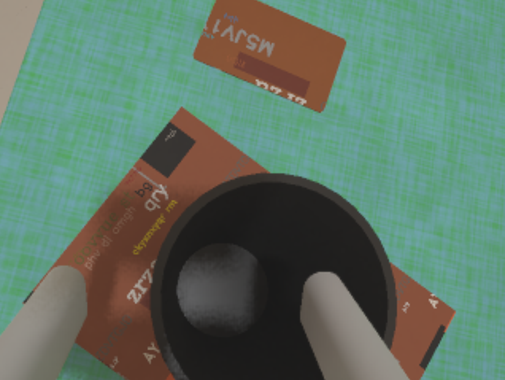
Query: whats the distance to the card from the gripper fingers
Result: 17.7 cm
Query: whats the distance to the cup from the gripper fingers
Result: 8.6 cm
Query: whats the distance to the spot at (497, 302) from the gripper fingers
Result: 21.2 cm
